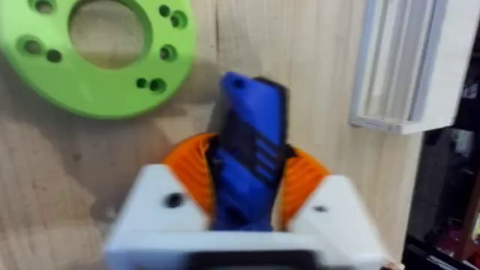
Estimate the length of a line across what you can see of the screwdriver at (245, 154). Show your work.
Physical size ~ 4.7 cm
Opposite edges: (212, 149), (284, 161)
Apparent size = sqrt((284 - 212)**2 + (161 - 149)**2) = 73 px
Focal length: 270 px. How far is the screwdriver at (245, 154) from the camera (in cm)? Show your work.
Depth = focal length * physical size / apparent size = 270 * 4.7 / 73 = 17.4 cm
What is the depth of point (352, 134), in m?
0.29
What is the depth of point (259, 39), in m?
0.20
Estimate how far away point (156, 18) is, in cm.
14.1
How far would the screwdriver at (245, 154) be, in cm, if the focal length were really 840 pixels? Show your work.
Depth = focal length * physical size / apparent size = 840 * 4.7 / 73 = 54.1 cm
